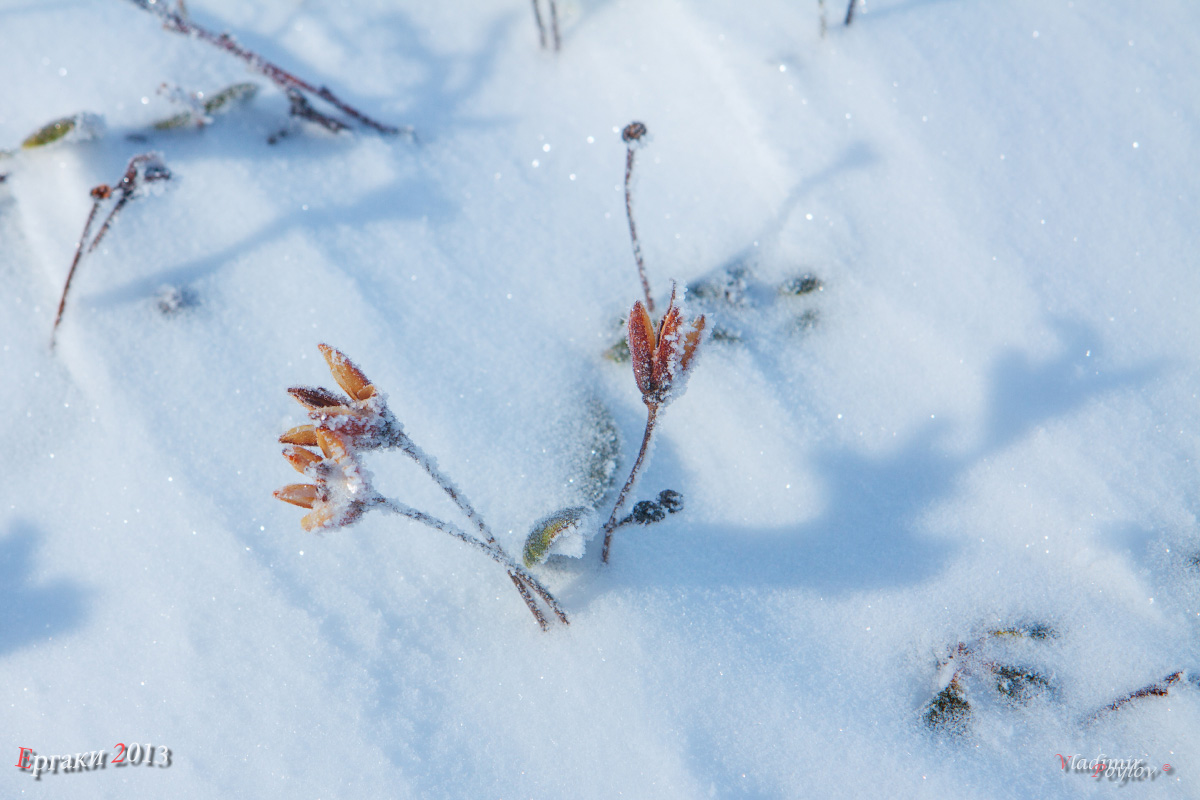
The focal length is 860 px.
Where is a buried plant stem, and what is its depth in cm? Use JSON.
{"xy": [98, 196], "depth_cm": 13.0}
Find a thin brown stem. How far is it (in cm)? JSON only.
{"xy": [492, 552], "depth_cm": 10.2}
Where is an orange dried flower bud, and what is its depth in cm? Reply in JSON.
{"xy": [661, 349], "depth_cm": 10.1}
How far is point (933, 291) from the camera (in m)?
0.13
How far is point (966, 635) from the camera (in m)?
0.11
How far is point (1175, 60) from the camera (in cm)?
14.4
